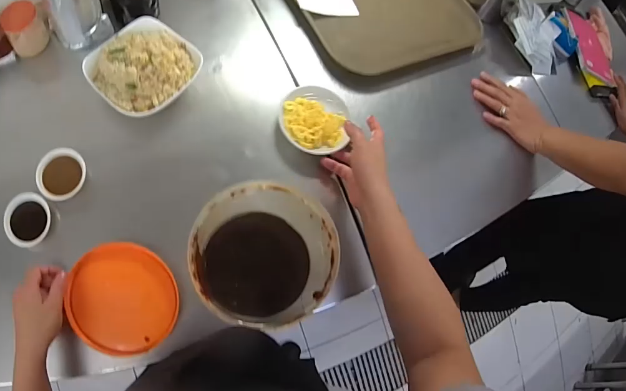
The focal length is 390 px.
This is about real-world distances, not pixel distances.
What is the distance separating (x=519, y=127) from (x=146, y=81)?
660mm

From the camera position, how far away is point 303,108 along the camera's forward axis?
553 millimetres

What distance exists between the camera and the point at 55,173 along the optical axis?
16.84 inches

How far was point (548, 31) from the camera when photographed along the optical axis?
2.434 ft

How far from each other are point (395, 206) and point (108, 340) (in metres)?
0.389

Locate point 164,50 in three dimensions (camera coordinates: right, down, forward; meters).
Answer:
(-0.202, -0.204, 0.480)

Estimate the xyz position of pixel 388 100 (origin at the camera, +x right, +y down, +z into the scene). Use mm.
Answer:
(133, -155, 632)

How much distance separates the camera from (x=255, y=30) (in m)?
0.614

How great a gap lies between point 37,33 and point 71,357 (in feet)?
1.690

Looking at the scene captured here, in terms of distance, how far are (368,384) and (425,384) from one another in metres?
1.136

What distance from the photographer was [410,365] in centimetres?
38.4

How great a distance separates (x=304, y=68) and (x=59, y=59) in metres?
0.417

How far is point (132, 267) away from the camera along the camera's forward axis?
431mm

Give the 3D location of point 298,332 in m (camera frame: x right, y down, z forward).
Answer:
(-0.031, 0.527, 1.422)

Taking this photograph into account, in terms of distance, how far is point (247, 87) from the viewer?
55.9 centimetres

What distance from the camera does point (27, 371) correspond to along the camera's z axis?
0.962 feet

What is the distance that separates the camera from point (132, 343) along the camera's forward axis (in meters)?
0.422
